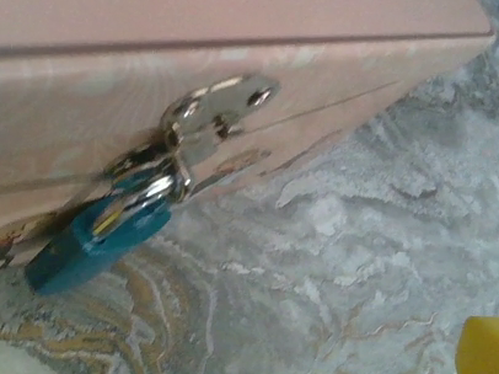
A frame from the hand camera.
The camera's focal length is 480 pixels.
Input: What is the separation between the fingertips and the teal padlock at (98, 239) in meters?
Output: 0.03 meters
